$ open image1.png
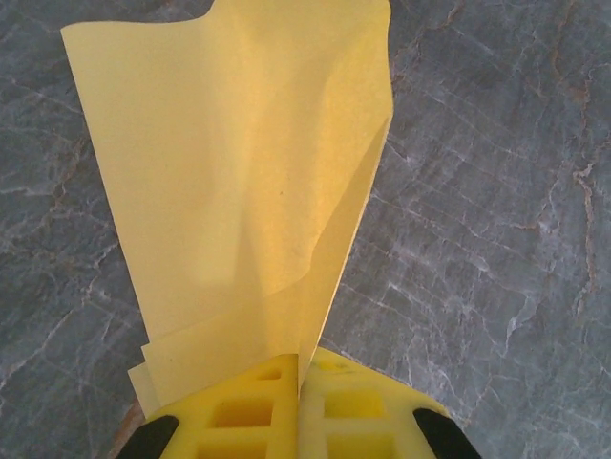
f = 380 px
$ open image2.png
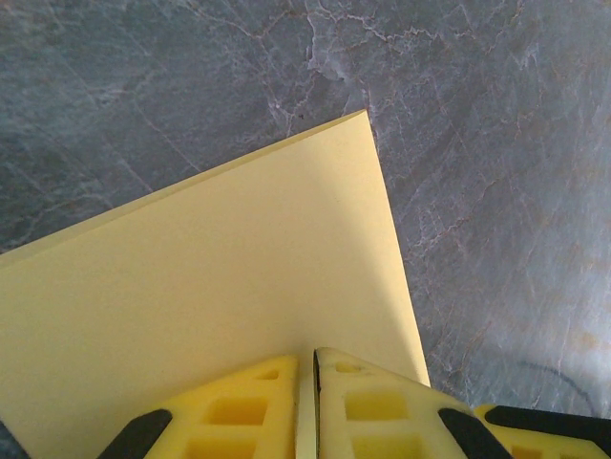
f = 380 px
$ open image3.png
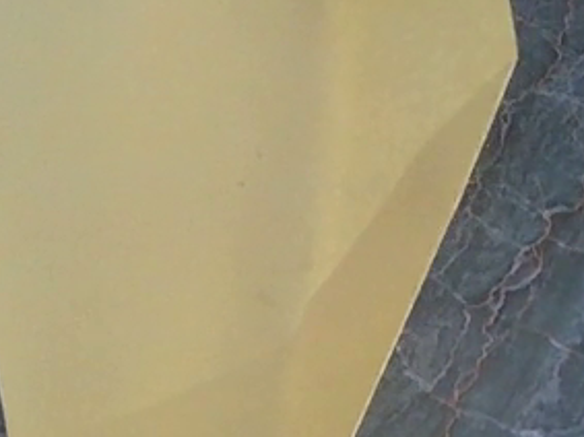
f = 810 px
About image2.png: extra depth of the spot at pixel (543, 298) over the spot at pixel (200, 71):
140 millimeters
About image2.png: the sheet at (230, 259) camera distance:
82 millimeters
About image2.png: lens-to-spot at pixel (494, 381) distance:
180 millimeters
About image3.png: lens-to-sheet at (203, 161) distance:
143 millimeters
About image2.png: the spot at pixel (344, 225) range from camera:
104 millimeters
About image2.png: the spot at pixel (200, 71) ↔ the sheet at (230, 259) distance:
40 millimeters
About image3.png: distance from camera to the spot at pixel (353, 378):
129 millimeters
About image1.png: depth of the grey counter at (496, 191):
144 millimeters
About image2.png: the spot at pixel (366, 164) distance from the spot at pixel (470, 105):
69 millimeters
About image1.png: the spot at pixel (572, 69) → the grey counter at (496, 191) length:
93 millimeters
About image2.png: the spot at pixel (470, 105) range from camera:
148 millimeters
